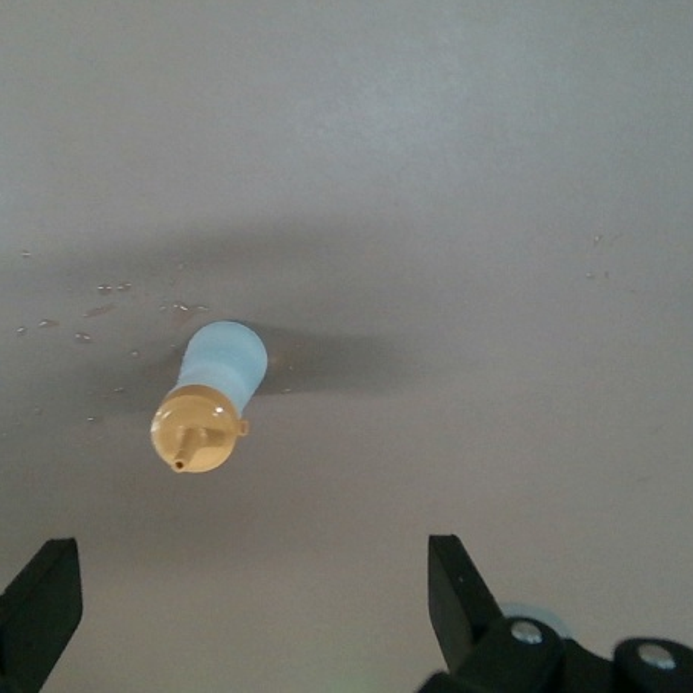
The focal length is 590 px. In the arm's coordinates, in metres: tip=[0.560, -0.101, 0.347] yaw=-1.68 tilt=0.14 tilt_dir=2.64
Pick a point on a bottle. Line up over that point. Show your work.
Bottle: pixel (197, 425)
Where the gripper would land: (300, 296)
Gap right in the picture ≈ -0.058 m
Gap up in the picture ≈ -0.048 m
Picture right, in the arm's axes = (cos(yaw), sin(yaw)) = (cos(-1.68), sin(-1.68)) = (-0.109, -0.994)
Picture up, in the arm's axes = (-sin(yaw), cos(yaw)) = (0.994, -0.109)
Move = gap right × picture right + gap up × picture up = -0.058 × (-0.109, -0.994) + (-0.048) × (0.994, -0.109) = (-0.041, 0.063) m
Target = tip + move = (0.560, -0.101) + (-0.041, 0.063) = (0.519, -0.038) m
Distance to move = √((-0.041)² + 0.063²) = 0.075 m
Lined up before the move (within 0.02 m)? 0.075 ≥ 0.02, so no
